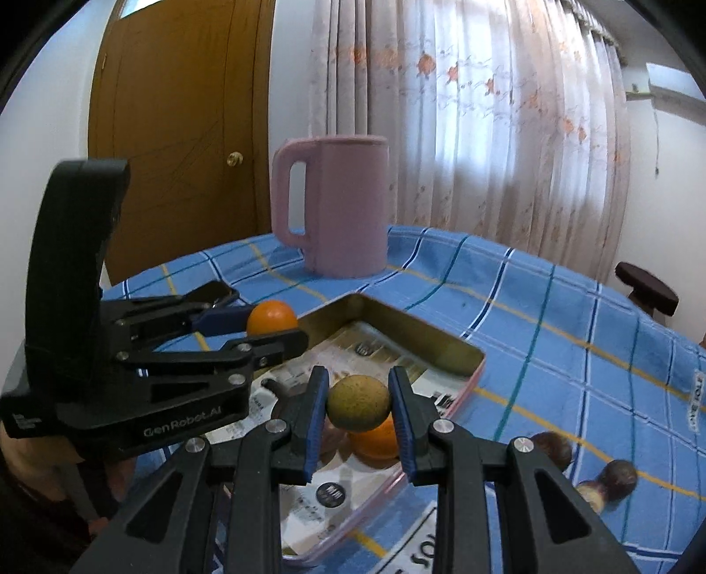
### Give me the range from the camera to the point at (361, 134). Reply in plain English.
84cm.

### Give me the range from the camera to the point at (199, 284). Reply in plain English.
37cm.

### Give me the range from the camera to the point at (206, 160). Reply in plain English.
80cm.

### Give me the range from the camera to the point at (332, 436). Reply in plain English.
15cm.

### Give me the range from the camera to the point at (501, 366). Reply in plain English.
24cm.

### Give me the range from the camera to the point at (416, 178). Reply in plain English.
97cm.

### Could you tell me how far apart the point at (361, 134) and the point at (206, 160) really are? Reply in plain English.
About 59cm, straight-line.

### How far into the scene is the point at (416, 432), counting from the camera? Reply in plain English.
About 7cm.

